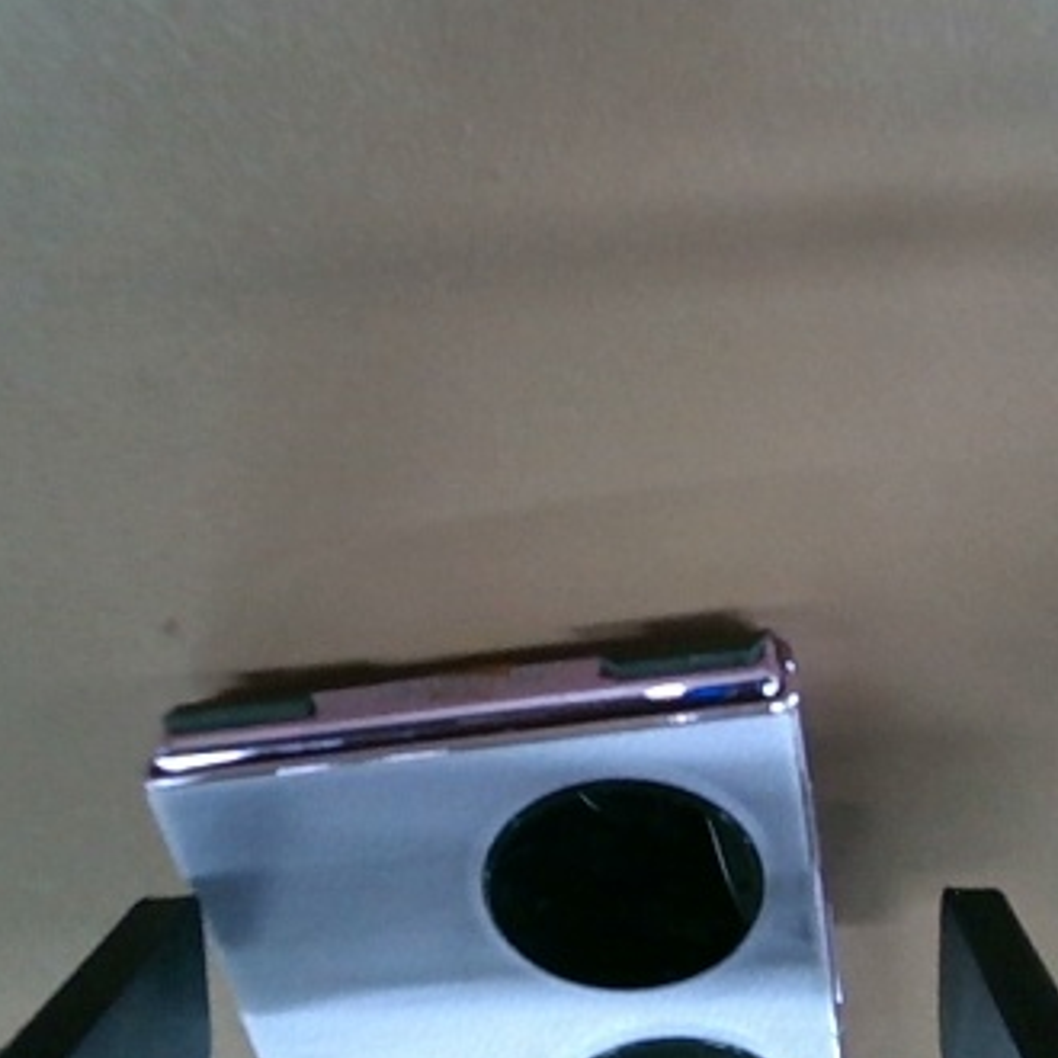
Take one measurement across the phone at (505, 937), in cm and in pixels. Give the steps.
Physical span ≈ 7.4 cm
Edge pixels: (223, 964), (826, 907)
Apparent span = √((826 − 223)² + (964 − 907)²) = 606 px
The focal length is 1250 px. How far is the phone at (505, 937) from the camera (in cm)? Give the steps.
Depth = focal length × physical span ÷ apparent span = 1250 × 7.4 ÷ 606 = 15.3 cm
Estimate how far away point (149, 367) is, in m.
0.133
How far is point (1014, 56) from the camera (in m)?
0.120
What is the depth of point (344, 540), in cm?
14.3
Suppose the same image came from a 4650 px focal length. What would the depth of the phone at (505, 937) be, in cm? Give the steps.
Depth = focal length × physical span ÷ apparent span = 4650 × 7.4 ÷ 606 = 56.8 cm
